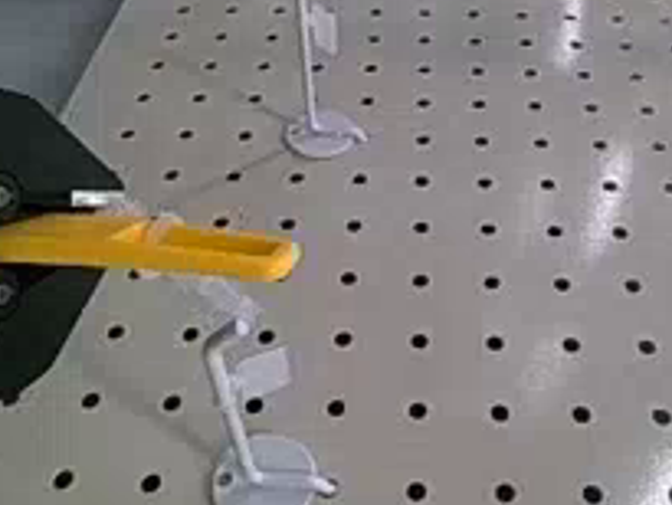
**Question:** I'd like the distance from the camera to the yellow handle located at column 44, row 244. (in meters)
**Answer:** 0.111 meters

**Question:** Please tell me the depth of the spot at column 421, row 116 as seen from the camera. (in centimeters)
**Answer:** 35.4 centimeters

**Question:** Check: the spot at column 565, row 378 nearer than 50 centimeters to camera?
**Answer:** yes

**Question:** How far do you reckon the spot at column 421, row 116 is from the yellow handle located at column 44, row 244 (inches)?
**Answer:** 10.5 inches

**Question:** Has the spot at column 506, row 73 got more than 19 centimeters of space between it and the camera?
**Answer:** yes

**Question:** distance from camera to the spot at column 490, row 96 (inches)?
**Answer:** 14.2 inches

